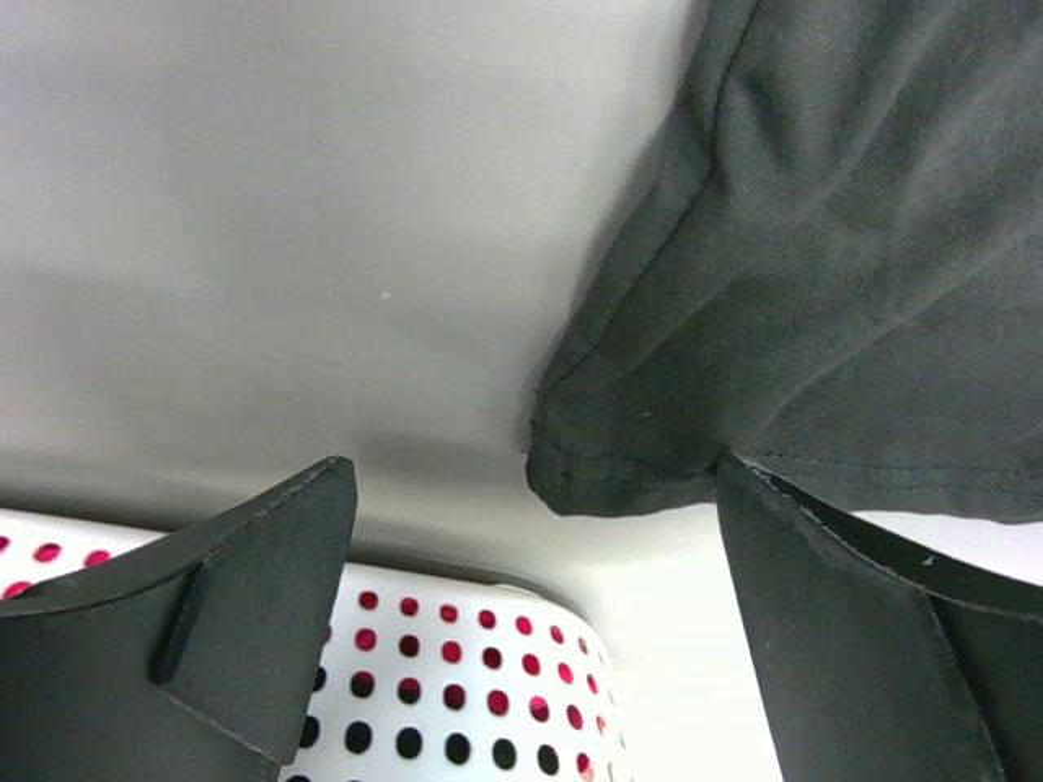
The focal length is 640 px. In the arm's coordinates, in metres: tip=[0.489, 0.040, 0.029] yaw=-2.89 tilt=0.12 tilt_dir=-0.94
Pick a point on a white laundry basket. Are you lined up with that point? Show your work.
White laundry basket: pixel (473, 686)
Spot straight below the gripper: (533, 473)
Offset right in the image ≈ -0.015 m
Offset up in the image ≈ -0.047 m
Image right, in the arm's axes = (cos(yaw), sin(yaw)) = (cos(-2.89), sin(-2.89)) = (-0.969, -0.249)
Image up, in the arm's axes = (-sin(yaw), cos(yaw)) = (0.249, -0.969)
Move = offset right × image right + offset up × image up = -0.015 × (-0.969, -0.249) + (-0.047) × (0.249, -0.969) = (0.003, 0.049) m
Target = tip + move = (0.489, 0.040) + (0.003, 0.049) = (0.492, 0.089) m
Distance to move = √(0.003² + 0.049²) = 0.049 m
Lined up (within 0.02 m)? 0.049 ≥ 0.02, so no
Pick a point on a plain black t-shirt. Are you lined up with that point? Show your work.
Plain black t-shirt: pixel (815, 279)
Spot straight below the gripper: (533, 473)
Offset right in the image ≈ 0.054 m
Offset up in the image ≈ 0.048 m
Image right, in the arm's axes = (cos(yaw), sin(yaw)) = (cos(-2.89), sin(-2.89)) = (-0.969, -0.249)
Image up, in the arm's axes = (-sin(yaw), cos(yaw)) = (0.249, -0.969)
Move = offset right × image right + offset up × image up = 0.054 × (-0.969, -0.249) + 0.048 × (0.249, -0.969) = (-0.040, -0.060) m
Target = tip + move = (0.489, 0.040) + (-0.040, -0.060) = (0.449, -0.020) m
Distance to move = √((-0.040)² + (-0.060)²) = 0.072 m
Lined up (within 0.02 m)? 0.072 ≥ 0.02, so no
